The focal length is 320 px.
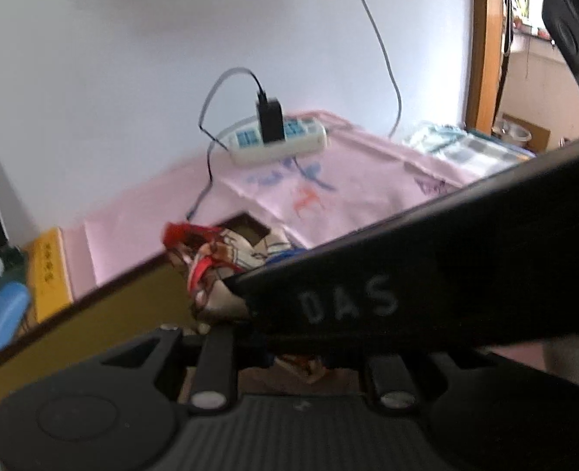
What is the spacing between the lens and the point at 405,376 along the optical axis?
6.8 cm

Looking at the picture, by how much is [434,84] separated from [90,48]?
1.07 m

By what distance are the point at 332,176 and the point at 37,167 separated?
18.52 inches

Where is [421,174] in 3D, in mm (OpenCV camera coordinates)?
(201, -93, 461)

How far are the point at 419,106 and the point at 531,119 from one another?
5.935 feet

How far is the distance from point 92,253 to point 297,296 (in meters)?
0.42

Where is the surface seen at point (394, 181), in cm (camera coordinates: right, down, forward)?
(15.3, -7.9, 45.4)

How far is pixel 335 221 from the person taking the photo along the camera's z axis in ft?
1.30

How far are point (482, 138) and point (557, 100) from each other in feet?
6.21

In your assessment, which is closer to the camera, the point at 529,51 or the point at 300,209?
the point at 300,209

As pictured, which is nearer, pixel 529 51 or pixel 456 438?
pixel 456 438

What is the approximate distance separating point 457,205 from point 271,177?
0.47 m

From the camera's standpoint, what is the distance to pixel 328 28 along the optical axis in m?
0.61

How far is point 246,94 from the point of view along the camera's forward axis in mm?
576

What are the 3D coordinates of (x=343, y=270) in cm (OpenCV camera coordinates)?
(0.9, 0.6, 5.3)

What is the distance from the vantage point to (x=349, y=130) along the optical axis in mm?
602

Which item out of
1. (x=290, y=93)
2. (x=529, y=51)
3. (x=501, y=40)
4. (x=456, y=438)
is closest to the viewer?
(x=456, y=438)

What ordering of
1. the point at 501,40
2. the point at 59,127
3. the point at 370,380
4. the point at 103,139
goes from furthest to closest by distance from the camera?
the point at 501,40 → the point at 103,139 → the point at 59,127 → the point at 370,380

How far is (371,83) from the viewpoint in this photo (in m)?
0.78

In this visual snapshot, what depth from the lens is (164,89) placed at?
1.545ft

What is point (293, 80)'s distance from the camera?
628 millimetres

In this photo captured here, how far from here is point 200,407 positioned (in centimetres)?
5.8

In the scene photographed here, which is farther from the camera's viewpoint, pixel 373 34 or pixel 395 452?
pixel 373 34
